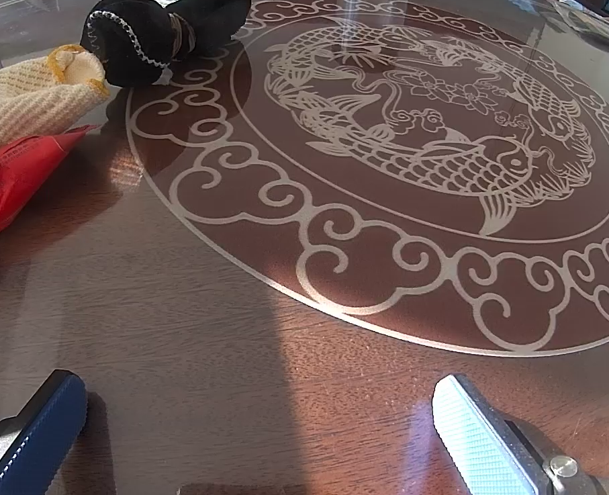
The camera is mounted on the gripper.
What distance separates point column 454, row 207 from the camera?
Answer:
around 16.8cm
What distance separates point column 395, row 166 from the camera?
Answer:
around 17.9cm
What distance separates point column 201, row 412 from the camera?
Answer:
around 10.8cm
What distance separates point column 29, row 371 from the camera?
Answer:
around 10.6cm
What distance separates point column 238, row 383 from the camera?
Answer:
around 11.5cm
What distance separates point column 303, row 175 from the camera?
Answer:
around 16.9cm
